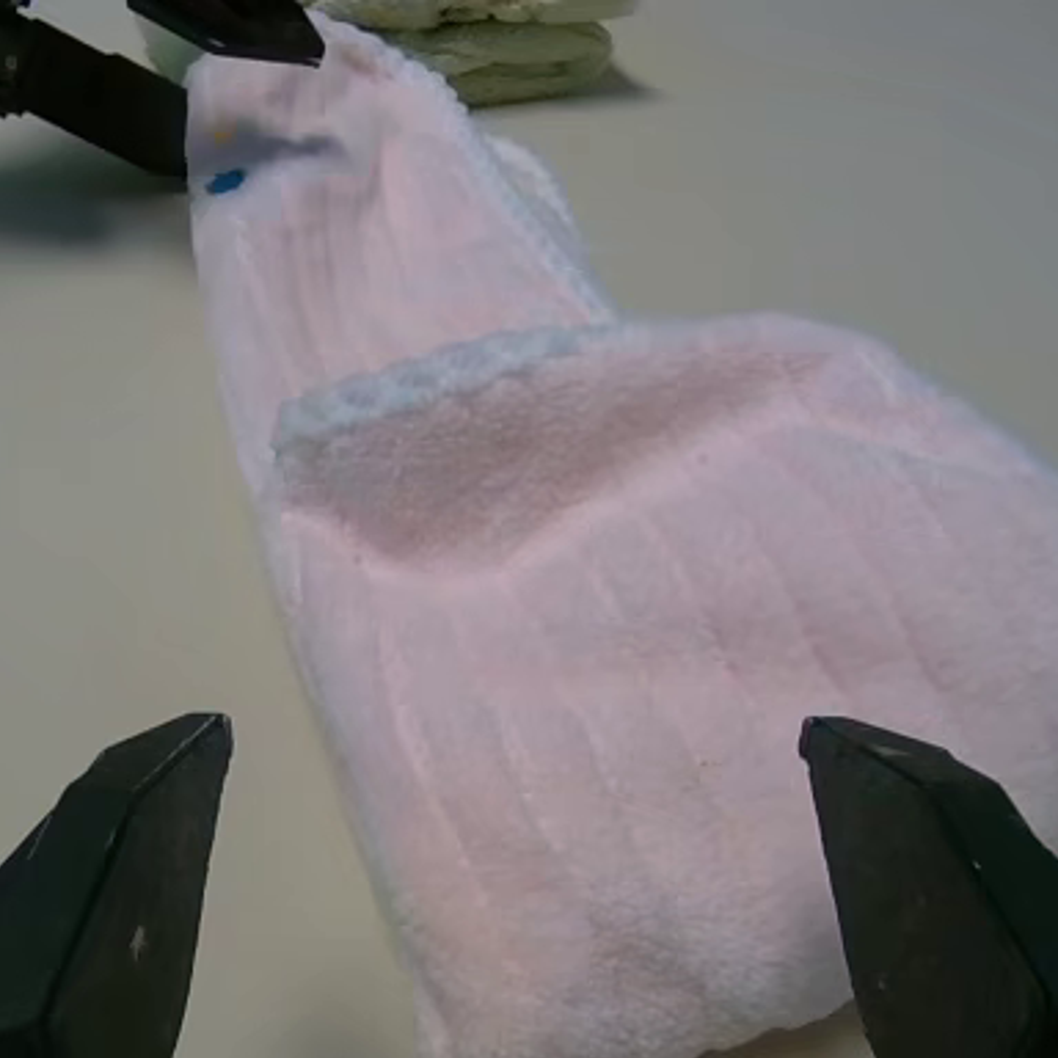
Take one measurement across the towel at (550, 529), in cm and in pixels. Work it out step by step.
Actual span ≈ 13.6 cm
Opposite edges: (285, 613), (958, 401)
Apparent span = √((958 - 285)² + (613 - 401)²) = 706 px
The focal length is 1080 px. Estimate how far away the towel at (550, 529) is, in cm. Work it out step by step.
Depth = focal length · actual span / apparent span = 1080 · 13.6 / 706 = 20.8 cm
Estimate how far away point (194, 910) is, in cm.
11.3
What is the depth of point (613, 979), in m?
0.161
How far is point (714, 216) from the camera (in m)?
0.364
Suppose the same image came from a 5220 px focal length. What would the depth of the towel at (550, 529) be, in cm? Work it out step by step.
Depth = focal length · actual span / apparent span = 5220 · 13.6 / 706 = 100.6 cm
